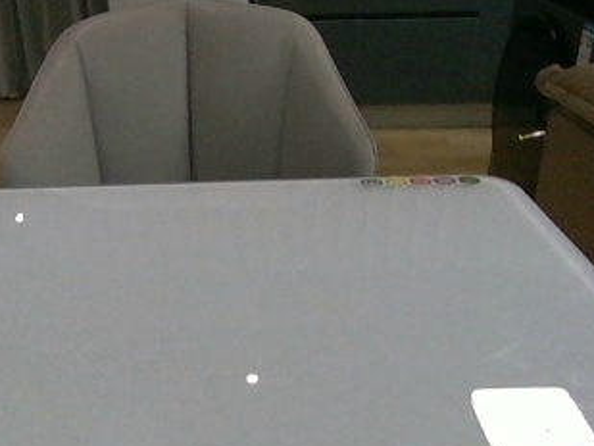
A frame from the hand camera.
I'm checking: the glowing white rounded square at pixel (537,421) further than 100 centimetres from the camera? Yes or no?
no
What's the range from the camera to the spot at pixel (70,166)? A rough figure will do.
95 centimetres
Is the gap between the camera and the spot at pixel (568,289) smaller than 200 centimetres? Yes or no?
yes
